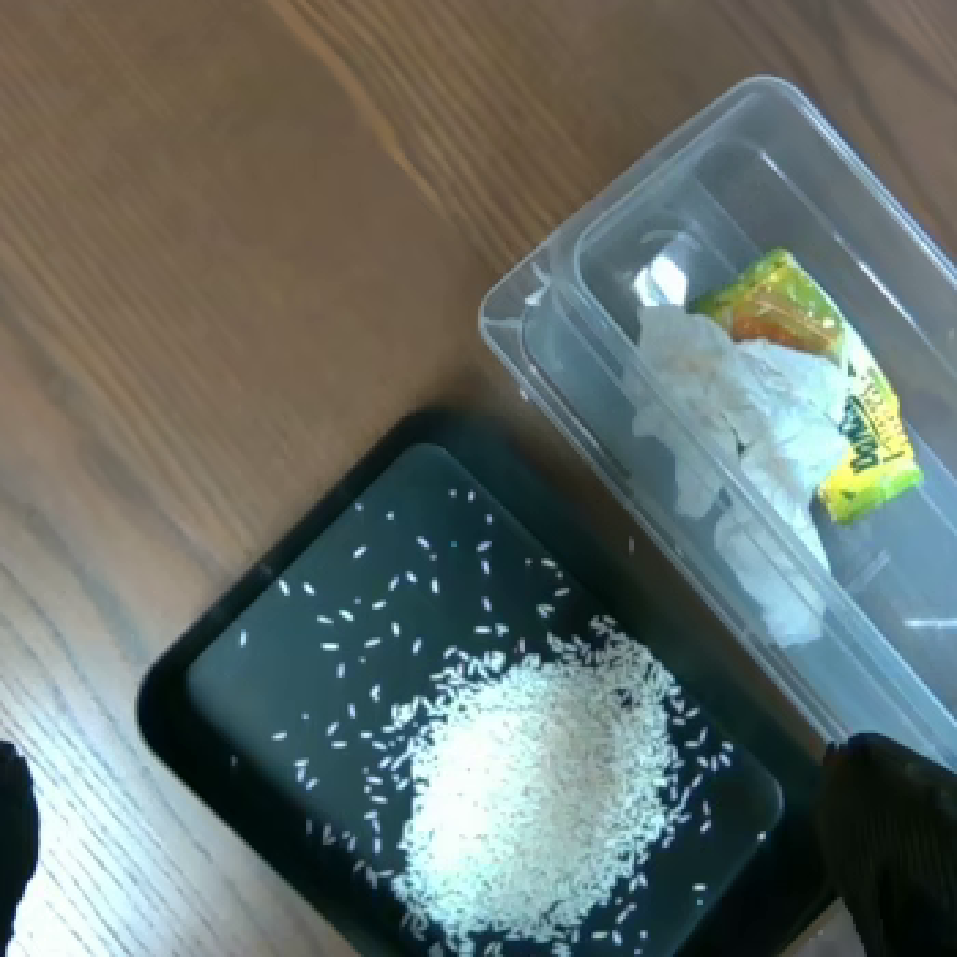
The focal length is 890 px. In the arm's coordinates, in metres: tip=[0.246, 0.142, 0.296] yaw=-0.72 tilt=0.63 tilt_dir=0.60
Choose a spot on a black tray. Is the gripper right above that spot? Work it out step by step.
Black tray: at (236, 690)
Where the gripper would land: (293, 648)
Error right in the image ≈ -0.025 m
Error up in the image ≈ -0.019 m
Image right, in the arm's axes = (cos(yaw), sin(yaw)) = (cos(-0.72), sin(-0.72)) = (0.752, -0.659)
Image up, in the arm's axes = (-sin(yaw), cos(yaw)) = (0.659, 0.752)
Move = error right × image right + error up × image up = -0.025 × (0.752, -0.659) + (-0.019) × (0.659, 0.752) = (-0.031, 0.002) m
New position = tip + move = (0.246, 0.142) + (-0.031, 0.002) = (0.215, 0.144) m
Distance to move = √((-0.031)² + 0.002²) = 0.031 m
Lined up (within 0.02 m)? 0.031 ≥ 0.02, so no
